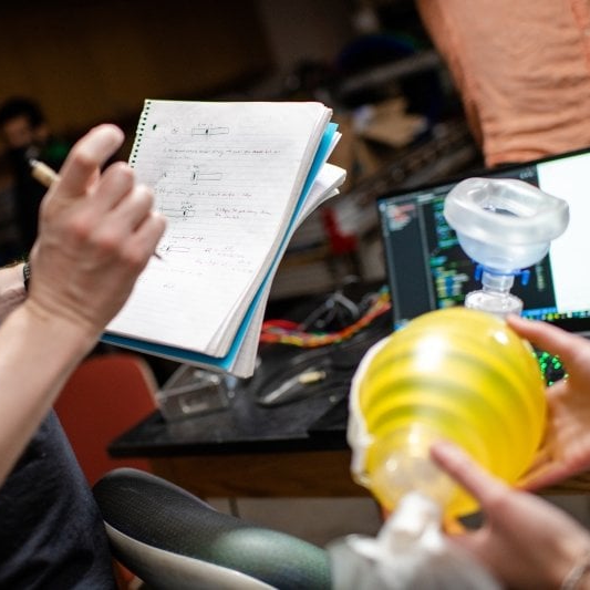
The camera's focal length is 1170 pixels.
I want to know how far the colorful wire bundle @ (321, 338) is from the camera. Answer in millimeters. 1596 mm
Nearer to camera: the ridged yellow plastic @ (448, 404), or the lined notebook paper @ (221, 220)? the ridged yellow plastic
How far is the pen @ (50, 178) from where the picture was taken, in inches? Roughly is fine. 38 in
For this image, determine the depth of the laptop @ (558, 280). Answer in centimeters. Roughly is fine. 133 cm
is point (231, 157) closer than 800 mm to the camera no
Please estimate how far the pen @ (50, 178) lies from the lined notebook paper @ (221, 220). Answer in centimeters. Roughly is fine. 21 cm
